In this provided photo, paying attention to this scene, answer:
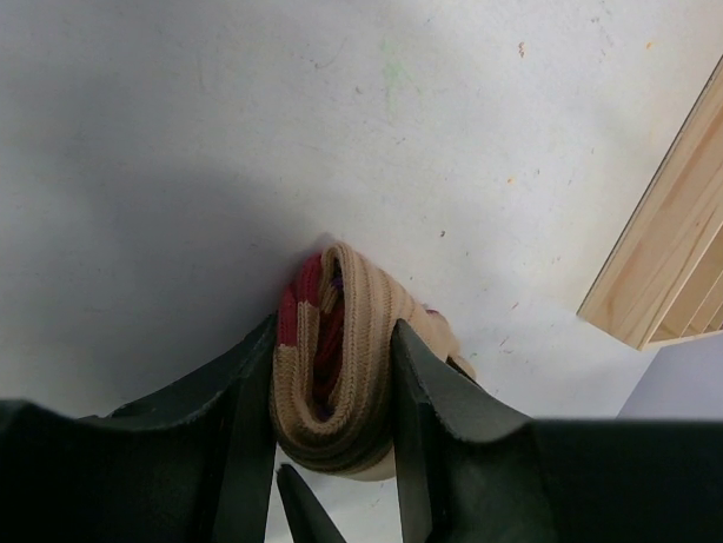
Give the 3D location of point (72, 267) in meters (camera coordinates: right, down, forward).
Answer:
(-0.069, -0.001, 0.109)

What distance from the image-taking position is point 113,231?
0.111 metres

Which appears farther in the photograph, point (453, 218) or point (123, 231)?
point (453, 218)

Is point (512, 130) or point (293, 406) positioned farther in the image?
point (512, 130)

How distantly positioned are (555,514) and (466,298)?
207 millimetres

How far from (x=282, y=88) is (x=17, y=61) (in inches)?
2.25

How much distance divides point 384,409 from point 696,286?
37.7cm

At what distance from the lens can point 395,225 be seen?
0.174 meters

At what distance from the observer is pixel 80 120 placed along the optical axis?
9.6 cm

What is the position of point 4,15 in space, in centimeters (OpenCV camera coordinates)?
(-6.4, -4.6, 8.2)

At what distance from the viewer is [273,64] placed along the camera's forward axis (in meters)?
0.116

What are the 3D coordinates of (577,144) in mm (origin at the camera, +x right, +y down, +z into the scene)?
(109, -64, 231)

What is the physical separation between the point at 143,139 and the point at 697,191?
0.333 metres

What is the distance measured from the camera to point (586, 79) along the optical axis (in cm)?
20.9

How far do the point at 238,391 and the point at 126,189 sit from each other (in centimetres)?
5.8

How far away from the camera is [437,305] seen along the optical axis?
0.219 m

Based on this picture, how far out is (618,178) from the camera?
282mm

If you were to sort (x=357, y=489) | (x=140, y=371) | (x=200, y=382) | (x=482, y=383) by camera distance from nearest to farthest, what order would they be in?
(x=200, y=382) → (x=140, y=371) → (x=357, y=489) → (x=482, y=383)

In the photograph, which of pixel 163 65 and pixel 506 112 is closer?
pixel 163 65

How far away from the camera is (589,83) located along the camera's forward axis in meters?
0.212

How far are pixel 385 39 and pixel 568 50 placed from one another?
100mm

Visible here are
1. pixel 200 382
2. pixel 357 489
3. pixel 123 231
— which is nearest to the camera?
pixel 200 382

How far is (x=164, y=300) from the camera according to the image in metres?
0.128
